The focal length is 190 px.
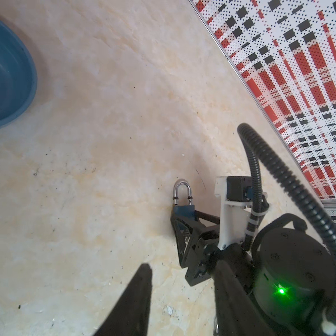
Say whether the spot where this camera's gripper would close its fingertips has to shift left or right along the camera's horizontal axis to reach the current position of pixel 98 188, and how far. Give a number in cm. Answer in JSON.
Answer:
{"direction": "left", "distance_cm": 10.2}

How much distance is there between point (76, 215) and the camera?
25.3 centimetres

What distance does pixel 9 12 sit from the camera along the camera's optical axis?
0.241m

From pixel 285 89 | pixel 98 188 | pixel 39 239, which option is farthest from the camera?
pixel 285 89

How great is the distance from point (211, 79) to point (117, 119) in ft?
0.892

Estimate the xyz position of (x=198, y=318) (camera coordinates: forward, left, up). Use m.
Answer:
(0.340, -0.056, -0.254)

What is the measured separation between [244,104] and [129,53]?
1.139ft

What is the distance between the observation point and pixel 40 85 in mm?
250

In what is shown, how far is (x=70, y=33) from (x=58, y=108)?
10.7cm

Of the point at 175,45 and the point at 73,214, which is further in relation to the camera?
the point at 175,45

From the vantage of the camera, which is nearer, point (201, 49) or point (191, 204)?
point (191, 204)

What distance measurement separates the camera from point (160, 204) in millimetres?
326

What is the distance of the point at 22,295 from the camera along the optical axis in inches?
8.50

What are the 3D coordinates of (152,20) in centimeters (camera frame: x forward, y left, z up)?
(36.8, 2.9, 26.7)

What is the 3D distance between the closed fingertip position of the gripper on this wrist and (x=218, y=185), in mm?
180

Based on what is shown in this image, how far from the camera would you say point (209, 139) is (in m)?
0.419

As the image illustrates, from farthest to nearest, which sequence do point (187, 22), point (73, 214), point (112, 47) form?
point (187, 22)
point (112, 47)
point (73, 214)

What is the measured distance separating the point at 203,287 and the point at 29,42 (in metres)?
0.444

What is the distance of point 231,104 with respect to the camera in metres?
0.486

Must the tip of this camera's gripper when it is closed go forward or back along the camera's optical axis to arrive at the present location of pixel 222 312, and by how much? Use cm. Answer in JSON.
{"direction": "back", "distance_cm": 1.8}

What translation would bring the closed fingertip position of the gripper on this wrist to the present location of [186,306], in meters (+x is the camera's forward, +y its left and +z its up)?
(0.235, -0.026, -0.174)

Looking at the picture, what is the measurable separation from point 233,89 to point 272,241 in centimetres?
43.1

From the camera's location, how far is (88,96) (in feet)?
0.923

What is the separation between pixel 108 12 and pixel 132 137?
0.641 feet

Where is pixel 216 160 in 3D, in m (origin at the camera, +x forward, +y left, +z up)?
(0.425, -0.113, 0.017)

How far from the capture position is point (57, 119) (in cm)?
25.5

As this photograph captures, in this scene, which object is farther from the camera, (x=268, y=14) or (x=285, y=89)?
(x=285, y=89)
